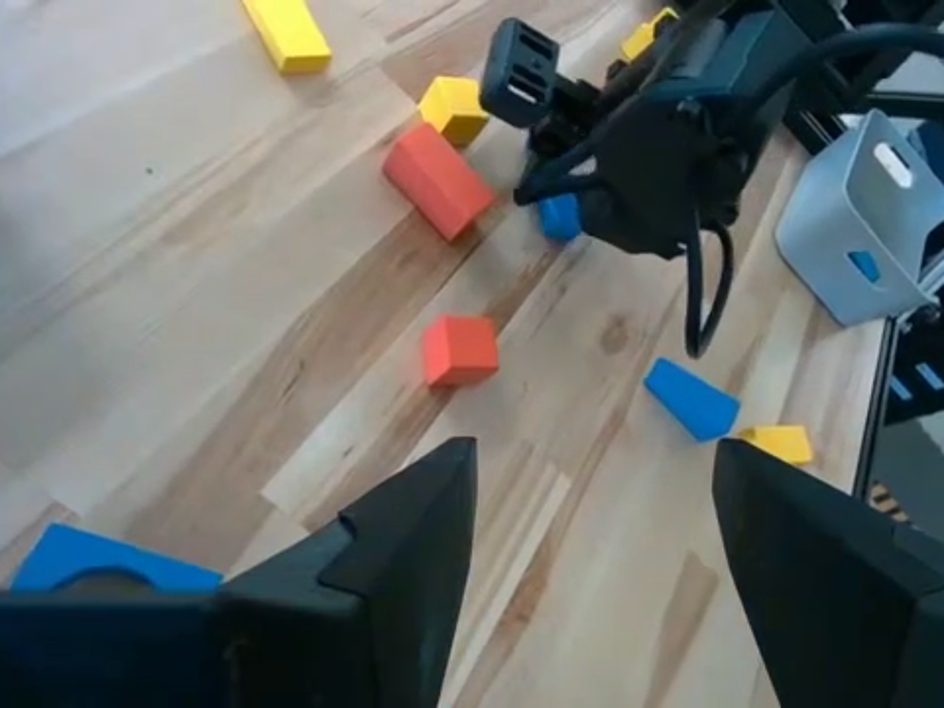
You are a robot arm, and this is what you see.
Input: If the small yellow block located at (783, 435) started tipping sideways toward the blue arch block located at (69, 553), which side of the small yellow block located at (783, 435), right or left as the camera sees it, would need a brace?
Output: Left.
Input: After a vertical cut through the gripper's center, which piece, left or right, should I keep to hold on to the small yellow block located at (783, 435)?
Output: Right.
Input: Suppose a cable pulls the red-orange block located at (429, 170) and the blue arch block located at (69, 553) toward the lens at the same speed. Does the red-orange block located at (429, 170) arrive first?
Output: No.
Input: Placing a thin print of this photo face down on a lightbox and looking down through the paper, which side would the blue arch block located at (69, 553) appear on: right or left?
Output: Right.
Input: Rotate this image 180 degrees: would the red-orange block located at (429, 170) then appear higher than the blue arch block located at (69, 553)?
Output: No.
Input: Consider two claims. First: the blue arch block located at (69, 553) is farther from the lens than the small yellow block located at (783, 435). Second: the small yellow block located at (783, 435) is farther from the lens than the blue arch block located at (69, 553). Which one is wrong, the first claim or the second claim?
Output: The first claim.
